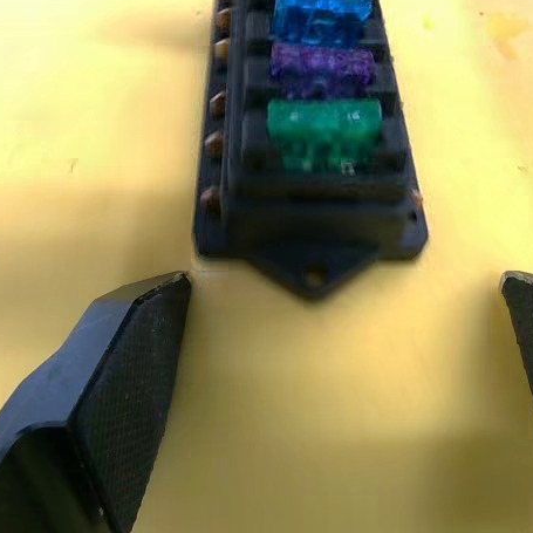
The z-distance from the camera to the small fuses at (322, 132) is 8.8 cm.
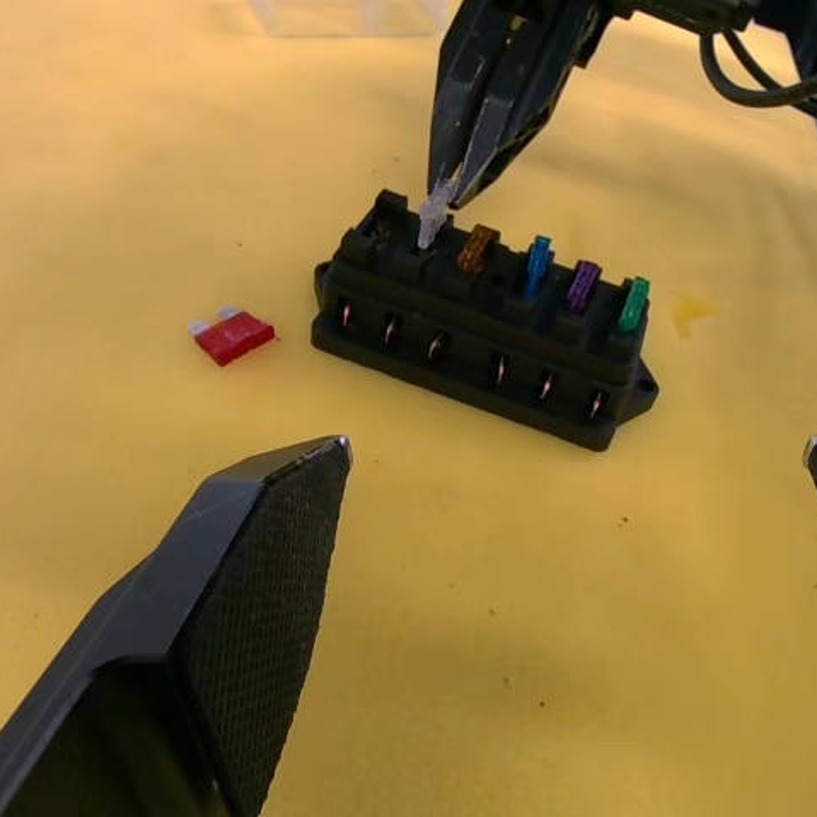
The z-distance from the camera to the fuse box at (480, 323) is 18.8 cm.
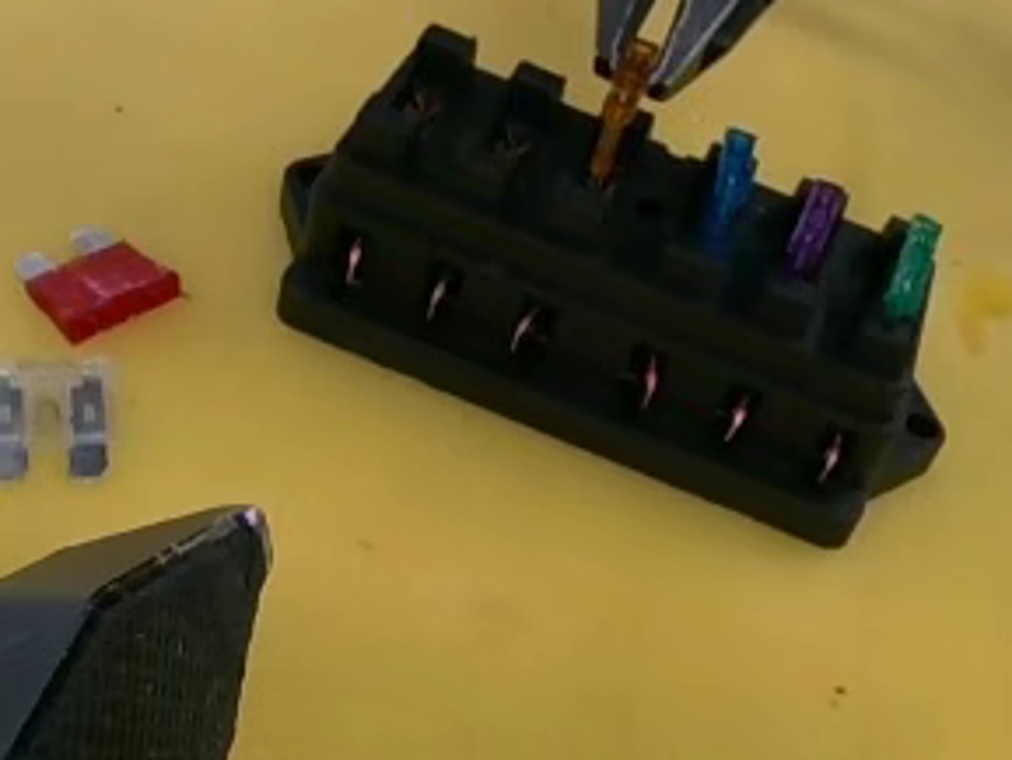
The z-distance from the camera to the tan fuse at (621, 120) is 20.1 cm.
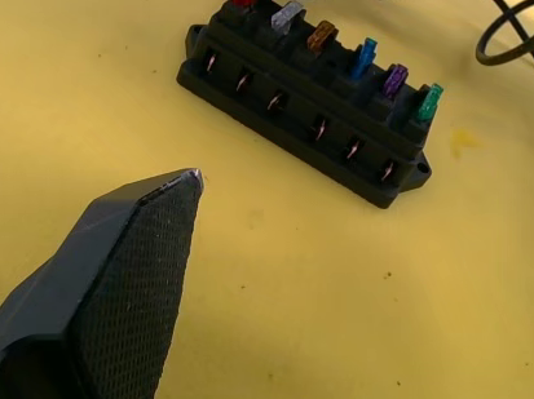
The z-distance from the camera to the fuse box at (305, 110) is 18.7 cm.
